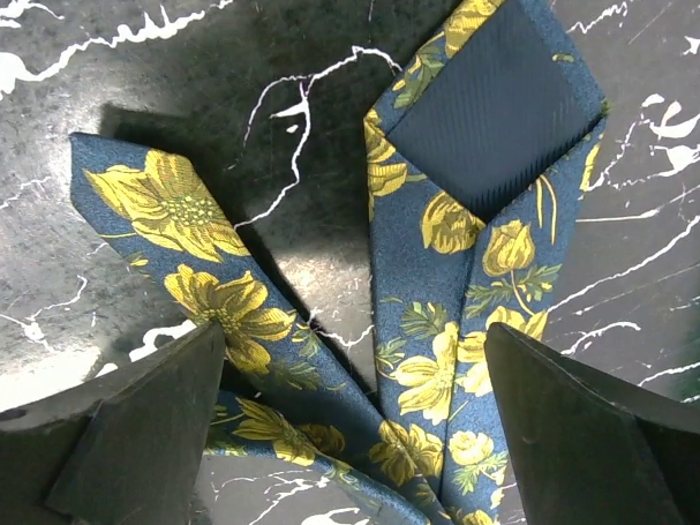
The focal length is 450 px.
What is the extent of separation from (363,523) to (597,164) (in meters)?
0.198

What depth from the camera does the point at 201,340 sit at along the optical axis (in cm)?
12.6

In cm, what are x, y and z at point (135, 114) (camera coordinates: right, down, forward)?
(-5.5, -3.8, 11.6)

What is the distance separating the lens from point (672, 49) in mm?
125

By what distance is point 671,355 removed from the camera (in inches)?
7.55

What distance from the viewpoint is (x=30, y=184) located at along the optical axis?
0.399 feet

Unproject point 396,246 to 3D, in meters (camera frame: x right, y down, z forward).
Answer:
(0.014, -0.005, 0.142)

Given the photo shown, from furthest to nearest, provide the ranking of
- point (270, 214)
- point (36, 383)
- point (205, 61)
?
point (36, 383) → point (270, 214) → point (205, 61)

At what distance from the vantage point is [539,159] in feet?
0.448

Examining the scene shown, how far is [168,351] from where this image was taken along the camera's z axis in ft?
0.372

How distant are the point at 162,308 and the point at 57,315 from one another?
0.032 m

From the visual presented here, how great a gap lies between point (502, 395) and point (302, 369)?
0.217 ft

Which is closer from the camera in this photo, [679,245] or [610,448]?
[610,448]

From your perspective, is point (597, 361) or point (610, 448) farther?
point (597, 361)

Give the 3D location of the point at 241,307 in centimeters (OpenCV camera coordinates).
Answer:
(-3.3, 1.4, 13.9)

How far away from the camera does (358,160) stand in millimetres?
130

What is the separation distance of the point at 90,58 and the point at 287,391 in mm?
116

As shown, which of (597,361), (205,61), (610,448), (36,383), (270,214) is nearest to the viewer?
(610,448)

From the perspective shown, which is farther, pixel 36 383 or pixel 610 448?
pixel 36 383

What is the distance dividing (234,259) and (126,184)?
34 mm

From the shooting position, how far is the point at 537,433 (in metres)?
0.102

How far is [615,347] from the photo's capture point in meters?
0.184

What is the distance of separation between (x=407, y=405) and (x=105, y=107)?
0.144 m
